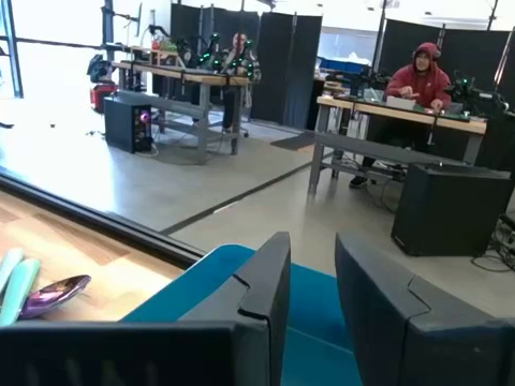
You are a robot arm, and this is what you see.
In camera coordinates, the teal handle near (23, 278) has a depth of 0.332 meters.
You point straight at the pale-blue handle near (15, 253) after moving 0.303 meters left and 0.137 meters down.
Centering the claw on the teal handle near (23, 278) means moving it 0.265 meters left and 0.138 meters down.
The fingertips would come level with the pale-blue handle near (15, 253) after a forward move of 0.228 meters.
